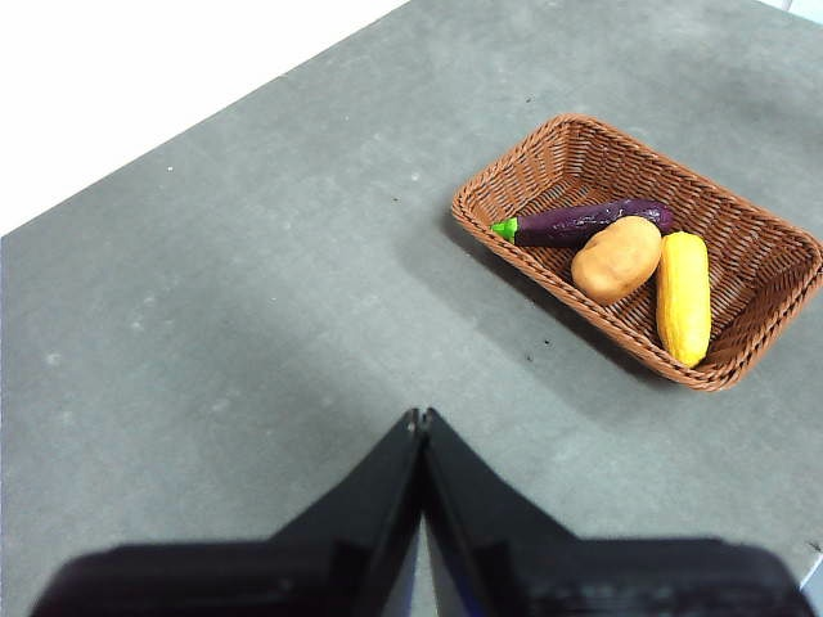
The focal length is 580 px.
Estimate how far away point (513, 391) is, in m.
0.514
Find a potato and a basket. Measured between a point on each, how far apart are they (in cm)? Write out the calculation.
Potato: at (616, 257), depth ≈ 50.3 cm
Basket: at (761, 244), depth ≈ 52.7 cm
Offset in the image plane ≈ 13.8 cm
Depth offset = 52.7 - 50.3 = 2.4 cm
Total distance = √(offset in the image plane² + depth offset²) = √(13.8² + 2.4²) = 14.0 cm
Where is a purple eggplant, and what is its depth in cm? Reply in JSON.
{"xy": [593, 221], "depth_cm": 55.0}
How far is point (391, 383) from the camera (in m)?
0.529
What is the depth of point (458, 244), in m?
0.615
